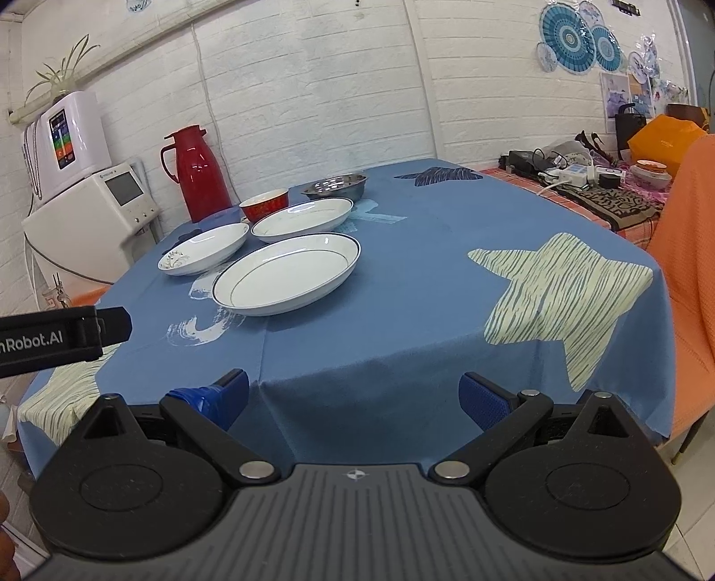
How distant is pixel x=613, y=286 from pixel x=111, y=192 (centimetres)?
It comes to 112.1 cm.
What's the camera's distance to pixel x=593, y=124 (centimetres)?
The camera is 102.4 cm from pixel x=593, y=124.
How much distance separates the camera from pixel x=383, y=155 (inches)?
About 40.5 in.
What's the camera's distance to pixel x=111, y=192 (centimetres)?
Roughly 74.5 cm.
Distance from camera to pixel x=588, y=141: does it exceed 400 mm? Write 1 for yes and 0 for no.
1
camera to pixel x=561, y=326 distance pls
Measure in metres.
Approximately 0.256 m.
